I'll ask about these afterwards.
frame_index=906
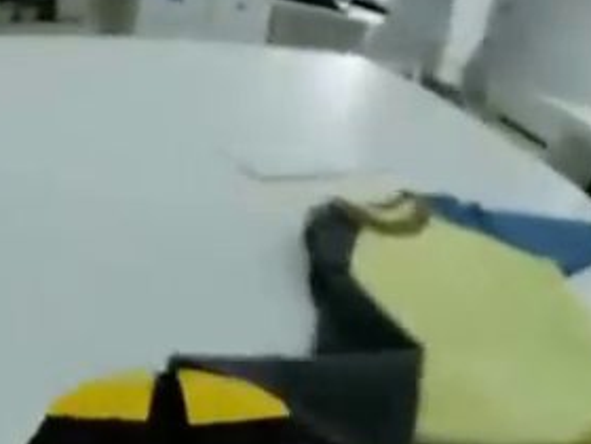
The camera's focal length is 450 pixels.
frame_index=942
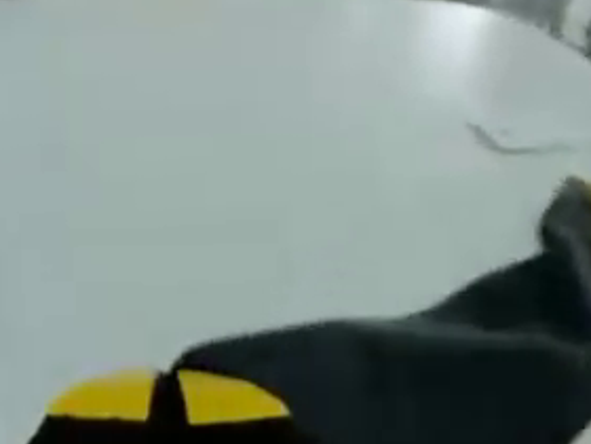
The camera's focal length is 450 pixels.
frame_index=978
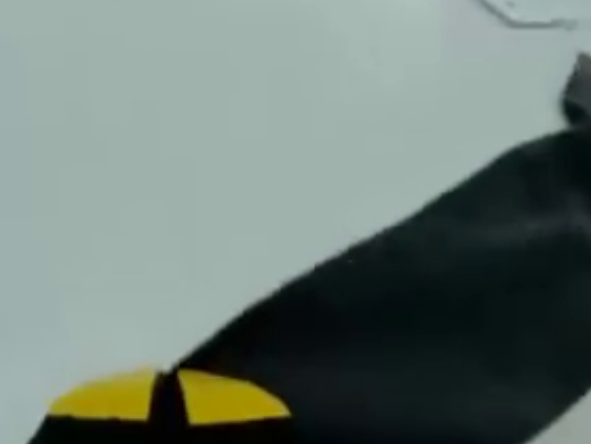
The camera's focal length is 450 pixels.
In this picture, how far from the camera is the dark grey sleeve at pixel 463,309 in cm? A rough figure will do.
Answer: 16 cm.
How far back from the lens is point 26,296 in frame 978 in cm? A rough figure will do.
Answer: 14 cm.
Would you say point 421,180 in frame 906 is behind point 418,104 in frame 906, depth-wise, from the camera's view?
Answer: No.
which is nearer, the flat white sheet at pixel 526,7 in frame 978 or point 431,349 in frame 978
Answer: Point 431,349 in frame 978.
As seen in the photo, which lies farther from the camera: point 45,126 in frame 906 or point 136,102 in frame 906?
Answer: Point 136,102 in frame 906.
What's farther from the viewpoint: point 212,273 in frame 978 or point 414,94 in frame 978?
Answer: Point 414,94 in frame 978.
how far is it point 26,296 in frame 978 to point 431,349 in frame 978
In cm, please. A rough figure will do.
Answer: 15 cm.
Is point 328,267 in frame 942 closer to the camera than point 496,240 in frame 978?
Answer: No.
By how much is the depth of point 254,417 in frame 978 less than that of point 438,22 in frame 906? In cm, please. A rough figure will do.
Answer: 390 cm.
